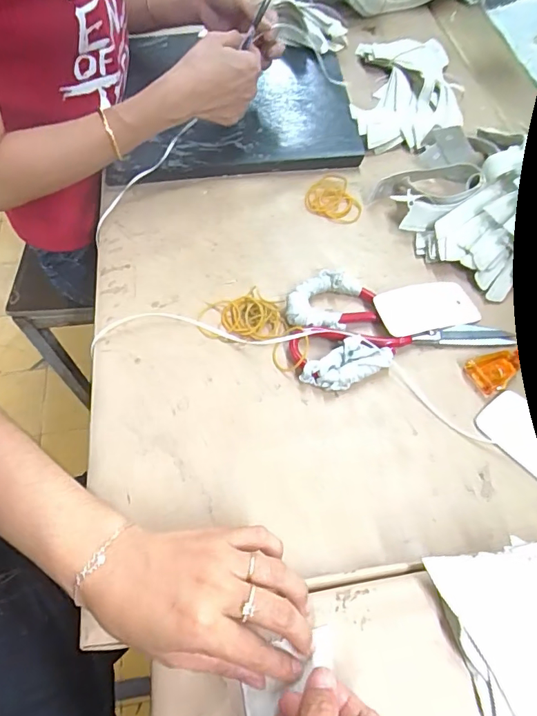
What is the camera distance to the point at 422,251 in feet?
1.67

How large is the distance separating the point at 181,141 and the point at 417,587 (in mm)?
526

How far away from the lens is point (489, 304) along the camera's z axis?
476 mm

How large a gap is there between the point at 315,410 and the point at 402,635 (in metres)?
0.18

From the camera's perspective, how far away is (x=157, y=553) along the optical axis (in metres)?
0.29

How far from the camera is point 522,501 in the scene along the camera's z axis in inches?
14.97

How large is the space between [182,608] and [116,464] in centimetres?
16.9

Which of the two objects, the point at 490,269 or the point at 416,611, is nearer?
the point at 416,611

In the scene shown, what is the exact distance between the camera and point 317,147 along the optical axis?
1.897 feet

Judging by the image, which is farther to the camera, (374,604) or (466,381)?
(466,381)

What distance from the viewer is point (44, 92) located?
0.49 m

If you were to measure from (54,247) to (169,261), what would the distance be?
0.705 ft

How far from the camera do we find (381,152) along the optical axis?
23.36 inches

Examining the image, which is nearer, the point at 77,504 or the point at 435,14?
the point at 77,504

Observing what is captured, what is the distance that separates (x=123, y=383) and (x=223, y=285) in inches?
5.70

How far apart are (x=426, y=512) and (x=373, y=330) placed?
175mm

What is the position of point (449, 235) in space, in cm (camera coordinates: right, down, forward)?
(18.7, -12.7, 48.8)

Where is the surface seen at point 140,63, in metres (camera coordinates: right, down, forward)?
(-0.194, -0.445, 0.714)

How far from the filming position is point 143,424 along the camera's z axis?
416 millimetres

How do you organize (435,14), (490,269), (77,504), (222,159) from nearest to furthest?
1. (77,504)
2. (490,269)
3. (222,159)
4. (435,14)

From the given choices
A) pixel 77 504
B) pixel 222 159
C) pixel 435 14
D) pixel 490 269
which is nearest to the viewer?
pixel 77 504

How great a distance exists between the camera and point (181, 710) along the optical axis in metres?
0.29

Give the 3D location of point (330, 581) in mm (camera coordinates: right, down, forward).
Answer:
(44, 158, 334)
